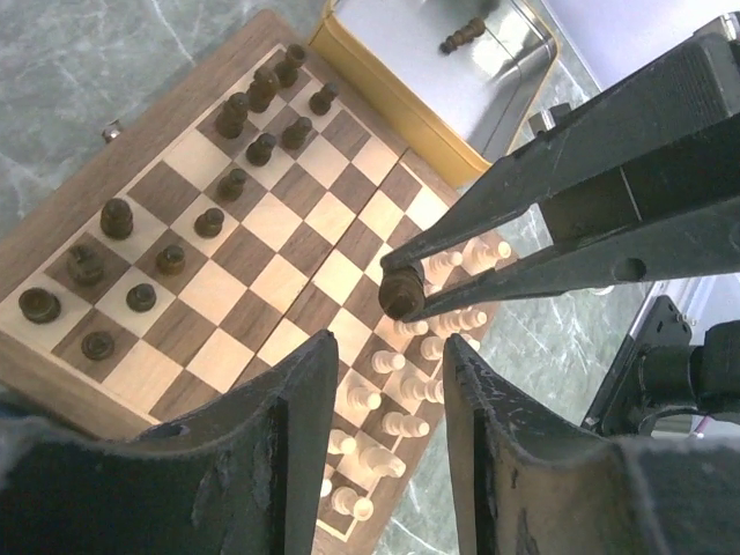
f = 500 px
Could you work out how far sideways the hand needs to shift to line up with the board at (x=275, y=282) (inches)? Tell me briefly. 3.3 in to the left, more or less.
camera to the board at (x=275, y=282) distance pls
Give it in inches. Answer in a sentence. The depth is 13.0 in.
